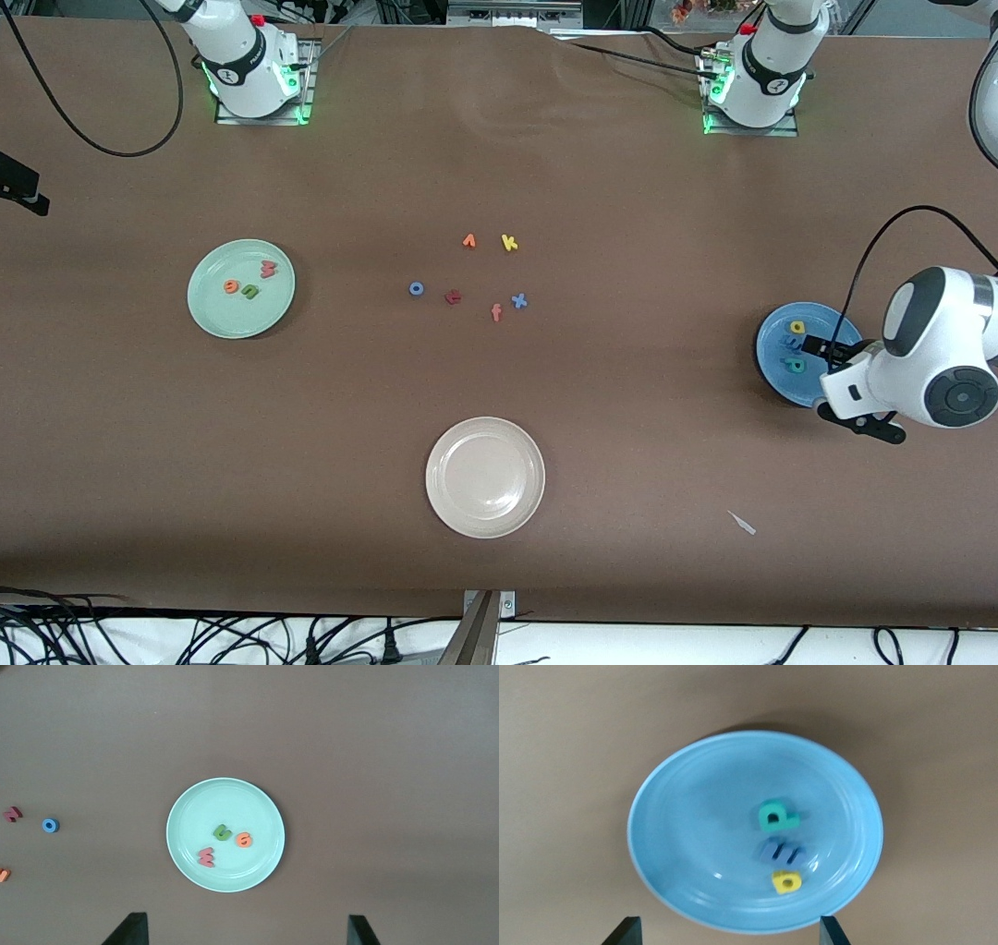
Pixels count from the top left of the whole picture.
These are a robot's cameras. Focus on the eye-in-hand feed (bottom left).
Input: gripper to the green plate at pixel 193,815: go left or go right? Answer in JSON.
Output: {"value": "left"}
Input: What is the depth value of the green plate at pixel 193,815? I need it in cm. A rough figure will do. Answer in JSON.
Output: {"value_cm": 58}
